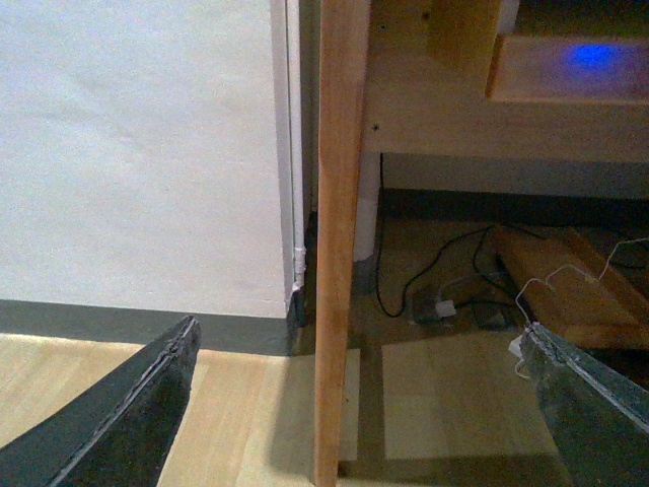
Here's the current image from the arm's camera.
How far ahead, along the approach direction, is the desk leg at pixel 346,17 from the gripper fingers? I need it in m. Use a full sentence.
The forward distance from the fingertips along the gripper's pointing direction to the desk leg at pixel 346,17 is 0.257 meters.
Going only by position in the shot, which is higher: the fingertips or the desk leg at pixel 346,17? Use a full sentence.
The desk leg at pixel 346,17 is higher in the shot.
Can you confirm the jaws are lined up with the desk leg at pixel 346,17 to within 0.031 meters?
no
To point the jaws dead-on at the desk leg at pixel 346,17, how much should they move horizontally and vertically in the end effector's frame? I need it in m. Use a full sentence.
To center the desk leg at pixel 346,17 on the tool axis, the gripper moves 0.008 meters right and 0.069 meters up.
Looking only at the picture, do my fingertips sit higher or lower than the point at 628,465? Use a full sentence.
The fingertips are higher in the picture.
